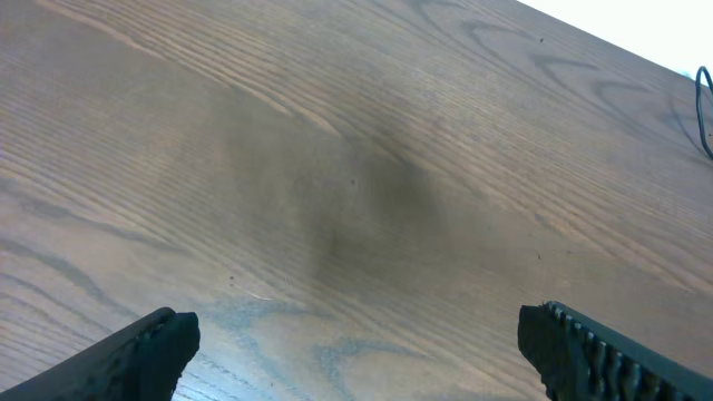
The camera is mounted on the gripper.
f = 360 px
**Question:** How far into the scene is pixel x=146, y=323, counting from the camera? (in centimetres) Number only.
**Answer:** 7.9

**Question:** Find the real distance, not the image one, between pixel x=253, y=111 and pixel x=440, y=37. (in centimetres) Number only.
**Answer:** 27.5

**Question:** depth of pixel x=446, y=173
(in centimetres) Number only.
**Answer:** 41.5

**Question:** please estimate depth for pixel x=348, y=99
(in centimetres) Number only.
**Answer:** 43.0

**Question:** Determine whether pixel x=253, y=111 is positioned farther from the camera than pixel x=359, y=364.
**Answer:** yes

